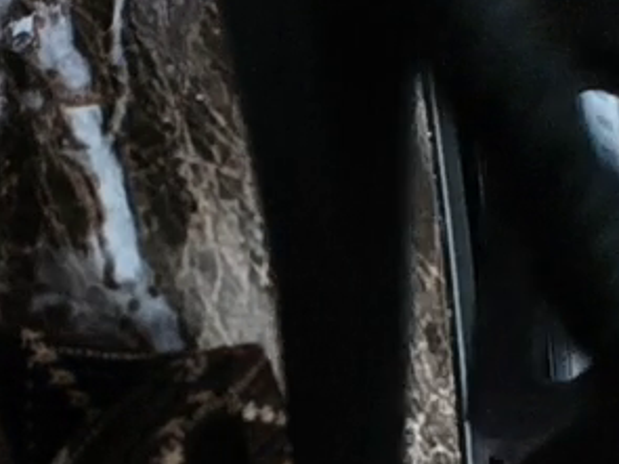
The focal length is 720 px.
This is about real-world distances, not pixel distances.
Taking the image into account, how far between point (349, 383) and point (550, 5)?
1.40 inches

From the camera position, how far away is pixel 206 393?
0.076m

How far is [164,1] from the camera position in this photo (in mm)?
104

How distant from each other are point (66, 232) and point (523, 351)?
0.214 ft

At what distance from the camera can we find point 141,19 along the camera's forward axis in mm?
100

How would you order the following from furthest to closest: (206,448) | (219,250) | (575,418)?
(219,250)
(206,448)
(575,418)

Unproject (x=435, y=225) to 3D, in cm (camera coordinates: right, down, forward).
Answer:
(2.6, -0.1, 14.7)

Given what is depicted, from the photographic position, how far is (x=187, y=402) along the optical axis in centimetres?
7.4

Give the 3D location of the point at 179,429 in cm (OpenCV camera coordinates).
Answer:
(-1.4, 2.0, 7.2)

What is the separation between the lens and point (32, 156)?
3.31 inches

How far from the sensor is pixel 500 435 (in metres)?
0.102

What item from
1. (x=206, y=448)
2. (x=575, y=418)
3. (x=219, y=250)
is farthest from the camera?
(x=219, y=250)

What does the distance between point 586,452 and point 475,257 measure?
0.349ft

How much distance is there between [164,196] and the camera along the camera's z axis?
98 mm

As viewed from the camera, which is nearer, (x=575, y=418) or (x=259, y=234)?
(x=575, y=418)

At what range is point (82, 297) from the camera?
0.282 feet

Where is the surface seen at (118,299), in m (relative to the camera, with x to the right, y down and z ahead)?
(-0.024, 0.008, 0.090)

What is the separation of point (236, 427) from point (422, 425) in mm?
66

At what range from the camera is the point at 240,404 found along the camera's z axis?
0.079m

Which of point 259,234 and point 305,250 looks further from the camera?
point 259,234

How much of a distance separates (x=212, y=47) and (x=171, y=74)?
0.010 meters

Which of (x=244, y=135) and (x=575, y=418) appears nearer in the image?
(x=575, y=418)

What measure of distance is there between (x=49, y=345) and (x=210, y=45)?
5.3 cm
